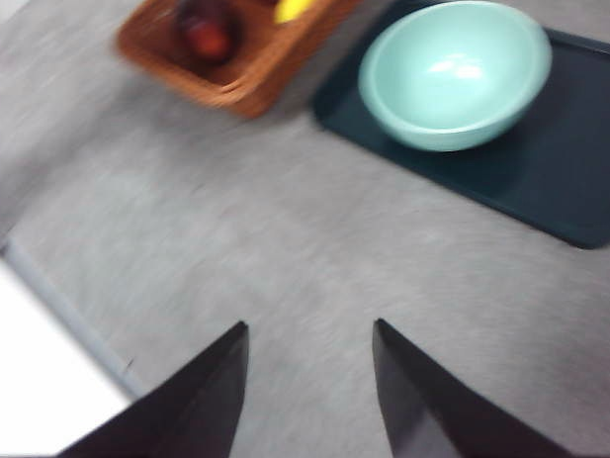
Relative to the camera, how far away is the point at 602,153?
312 millimetres

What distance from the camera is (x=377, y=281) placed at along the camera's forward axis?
32.2cm

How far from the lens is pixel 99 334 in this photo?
37.2 centimetres

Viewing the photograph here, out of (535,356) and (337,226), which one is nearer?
(535,356)

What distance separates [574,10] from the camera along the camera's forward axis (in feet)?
1.234

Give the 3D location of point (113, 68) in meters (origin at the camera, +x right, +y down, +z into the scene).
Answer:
(-0.226, -0.189, 0.529)

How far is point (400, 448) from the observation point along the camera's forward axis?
0.321 ft

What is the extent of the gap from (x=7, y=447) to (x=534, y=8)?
571 millimetres

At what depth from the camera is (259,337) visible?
0.329 metres

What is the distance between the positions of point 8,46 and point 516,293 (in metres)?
0.710

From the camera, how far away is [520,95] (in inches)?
12.31

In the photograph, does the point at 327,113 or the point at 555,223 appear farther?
the point at 327,113

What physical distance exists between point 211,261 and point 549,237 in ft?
0.831

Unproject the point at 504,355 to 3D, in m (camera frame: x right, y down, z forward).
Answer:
(0.124, 0.079, 0.278)

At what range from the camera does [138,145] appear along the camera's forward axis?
459mm

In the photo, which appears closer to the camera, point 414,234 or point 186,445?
point 186,445

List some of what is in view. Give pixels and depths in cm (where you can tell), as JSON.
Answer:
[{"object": "basket", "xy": [244, 76]}, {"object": "plum", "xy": [207, 33], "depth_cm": 42.7}]

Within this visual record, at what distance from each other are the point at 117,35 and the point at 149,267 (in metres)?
0.242
